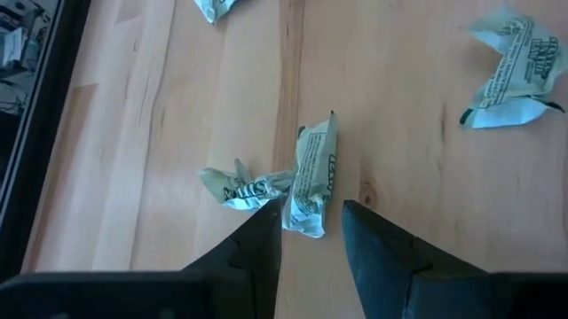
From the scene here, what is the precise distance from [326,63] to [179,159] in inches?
4.01

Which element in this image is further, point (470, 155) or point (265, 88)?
point (265, 88)

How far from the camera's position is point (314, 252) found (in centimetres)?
12.3

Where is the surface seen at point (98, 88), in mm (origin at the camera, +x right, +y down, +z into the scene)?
(-156, -61, 236)

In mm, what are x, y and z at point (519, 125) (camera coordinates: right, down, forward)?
(81, -13, 99)

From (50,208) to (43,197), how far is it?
1.8 centimetres

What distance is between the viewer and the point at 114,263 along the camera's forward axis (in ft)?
0.595

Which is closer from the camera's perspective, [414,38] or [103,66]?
[414,38]

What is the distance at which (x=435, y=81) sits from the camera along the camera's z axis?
4.54 inches

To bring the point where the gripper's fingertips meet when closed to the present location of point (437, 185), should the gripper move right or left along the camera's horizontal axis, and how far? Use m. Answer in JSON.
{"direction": "right", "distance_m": 0.046}

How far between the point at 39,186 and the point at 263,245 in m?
0.271

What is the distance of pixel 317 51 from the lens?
14.5 centimetres

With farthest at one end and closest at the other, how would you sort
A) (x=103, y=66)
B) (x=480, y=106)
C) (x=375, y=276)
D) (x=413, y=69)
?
(x=103, y=66) → (x=413, y=69) → (x=480, y=106) → (x=375, y=276)

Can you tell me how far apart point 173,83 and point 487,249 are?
0.628 ft

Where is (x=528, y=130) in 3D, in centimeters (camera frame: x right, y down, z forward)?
(8.3, -1.1, 9.8)

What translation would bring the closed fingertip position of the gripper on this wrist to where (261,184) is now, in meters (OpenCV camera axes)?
(-0.021, -0.009, 0.018)

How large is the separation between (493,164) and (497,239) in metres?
0.026

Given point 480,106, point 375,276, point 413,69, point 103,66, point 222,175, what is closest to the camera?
point 375,276

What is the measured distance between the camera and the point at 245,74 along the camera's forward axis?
164 millimetres

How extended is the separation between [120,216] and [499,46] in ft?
0.711

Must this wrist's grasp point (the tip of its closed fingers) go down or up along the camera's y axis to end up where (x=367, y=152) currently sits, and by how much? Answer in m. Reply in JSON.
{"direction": "up", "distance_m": 0.023}

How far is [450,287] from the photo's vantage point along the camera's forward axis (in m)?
0.047

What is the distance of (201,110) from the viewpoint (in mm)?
174

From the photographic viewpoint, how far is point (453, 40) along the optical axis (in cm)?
11.6

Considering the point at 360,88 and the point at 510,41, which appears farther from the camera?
the point at 360,88

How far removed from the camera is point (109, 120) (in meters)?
0.218

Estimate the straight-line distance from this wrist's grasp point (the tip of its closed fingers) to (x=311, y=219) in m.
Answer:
0.007
